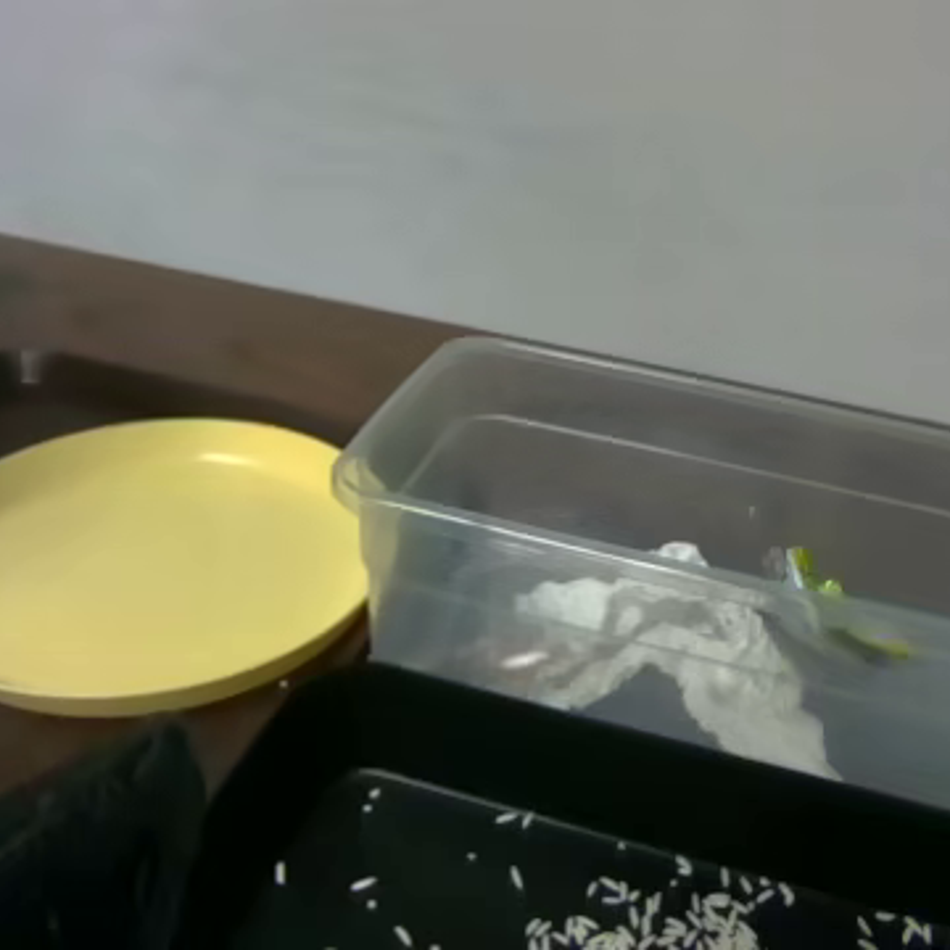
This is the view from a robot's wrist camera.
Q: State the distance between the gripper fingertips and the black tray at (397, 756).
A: 206 mm
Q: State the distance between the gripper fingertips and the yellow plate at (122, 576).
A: 318 mm
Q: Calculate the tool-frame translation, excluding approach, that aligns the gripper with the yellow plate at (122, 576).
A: 197 mm left, then 111 mm down
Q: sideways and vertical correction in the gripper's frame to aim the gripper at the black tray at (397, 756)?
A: 69 mm left, then 130 mm down
